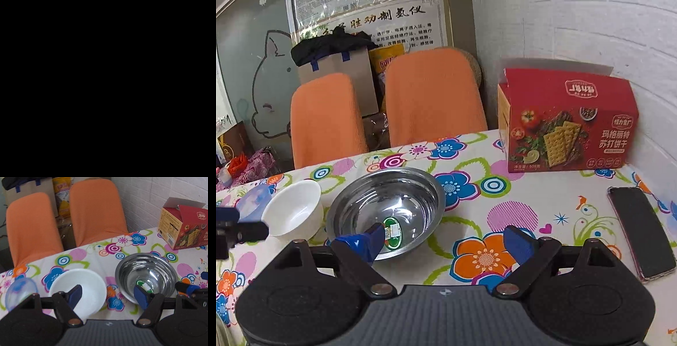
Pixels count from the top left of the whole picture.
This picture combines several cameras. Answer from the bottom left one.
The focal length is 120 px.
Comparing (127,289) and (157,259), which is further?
(157,259)

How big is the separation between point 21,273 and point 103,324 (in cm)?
35.2

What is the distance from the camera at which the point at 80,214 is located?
2.272 ft

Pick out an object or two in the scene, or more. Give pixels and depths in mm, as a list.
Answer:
- translucent blue bowl (20,292): 252 mm

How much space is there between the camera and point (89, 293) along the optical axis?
0.261m

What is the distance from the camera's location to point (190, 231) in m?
0.298

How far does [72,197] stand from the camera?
2.082 feet

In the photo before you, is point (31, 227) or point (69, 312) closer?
point (69, 312)

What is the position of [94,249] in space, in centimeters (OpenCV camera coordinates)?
(-3.0, -3.5, 36.4)

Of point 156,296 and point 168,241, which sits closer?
point 156,296

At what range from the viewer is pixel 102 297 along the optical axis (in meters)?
0.212

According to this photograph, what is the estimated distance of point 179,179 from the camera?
389 millimetres

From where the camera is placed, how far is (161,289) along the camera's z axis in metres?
0.234

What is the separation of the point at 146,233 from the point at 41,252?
0.630 meters

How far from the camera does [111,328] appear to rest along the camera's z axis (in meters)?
0.054

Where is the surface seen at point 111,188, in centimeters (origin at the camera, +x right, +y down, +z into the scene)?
(4.2, -49.2, 69.2)

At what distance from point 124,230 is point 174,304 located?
2.669 feet

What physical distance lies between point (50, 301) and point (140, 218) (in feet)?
2.875
